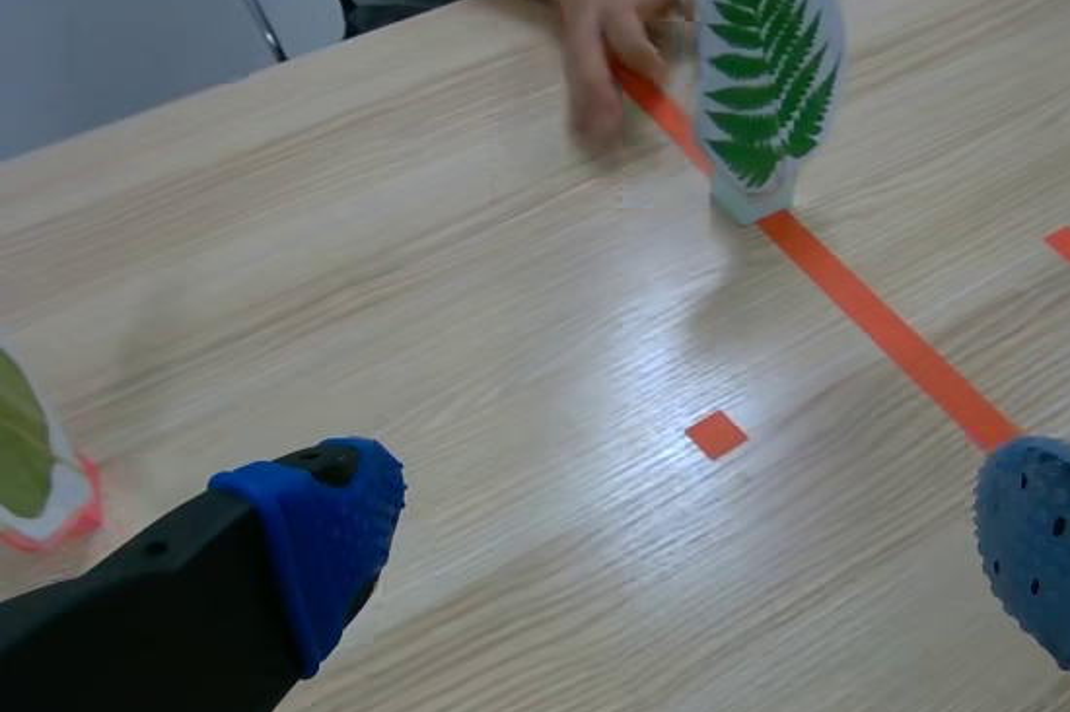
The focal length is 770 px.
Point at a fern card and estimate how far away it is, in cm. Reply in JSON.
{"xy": [771, 37], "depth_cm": 32.0}
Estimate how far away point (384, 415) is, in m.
0.352
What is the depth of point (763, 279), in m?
0.383
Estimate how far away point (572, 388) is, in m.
0.355
